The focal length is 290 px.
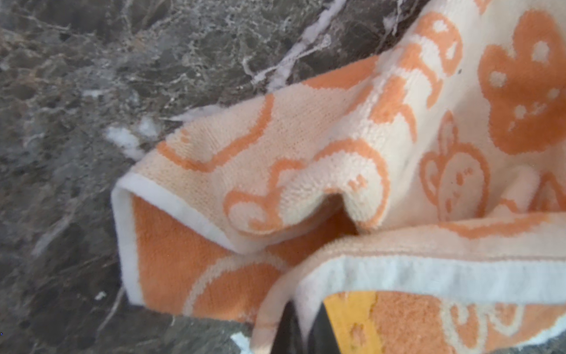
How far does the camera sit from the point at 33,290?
0.384ft

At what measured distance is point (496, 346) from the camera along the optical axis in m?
0.12

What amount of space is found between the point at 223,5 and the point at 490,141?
136 mm

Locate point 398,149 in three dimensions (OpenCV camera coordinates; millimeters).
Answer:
(35, -8, 87)

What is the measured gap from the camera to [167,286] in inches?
4.61

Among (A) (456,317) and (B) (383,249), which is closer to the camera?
(B) (383,249)

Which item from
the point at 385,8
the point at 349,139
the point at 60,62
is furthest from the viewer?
the point at 385,8

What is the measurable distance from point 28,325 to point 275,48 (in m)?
0.14

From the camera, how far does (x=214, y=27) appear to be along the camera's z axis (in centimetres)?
11.7

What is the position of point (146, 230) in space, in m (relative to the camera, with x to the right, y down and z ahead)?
(-0.050, 0.018, 0.115)

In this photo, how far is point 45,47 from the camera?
108 mm

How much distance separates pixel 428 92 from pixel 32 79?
13.8cm

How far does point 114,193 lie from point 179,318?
0.179 feet

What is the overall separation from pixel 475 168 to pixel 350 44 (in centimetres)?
8.2

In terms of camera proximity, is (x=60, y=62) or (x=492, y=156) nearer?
(x=60, y=62)

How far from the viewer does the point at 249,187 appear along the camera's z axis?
4.12 inches

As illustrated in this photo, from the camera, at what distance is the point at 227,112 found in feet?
0.37

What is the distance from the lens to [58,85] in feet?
0.36

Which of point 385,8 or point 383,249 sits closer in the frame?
point 383,249

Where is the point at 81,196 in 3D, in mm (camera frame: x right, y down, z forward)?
(-75, 6, 116)

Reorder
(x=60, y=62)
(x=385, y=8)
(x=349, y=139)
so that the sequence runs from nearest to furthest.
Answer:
1. (x=349, y=139)
2. (x=60, y=62)
3. (x=385, y=8)

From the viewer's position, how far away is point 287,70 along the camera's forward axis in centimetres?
12.5

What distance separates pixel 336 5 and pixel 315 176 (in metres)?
0.09
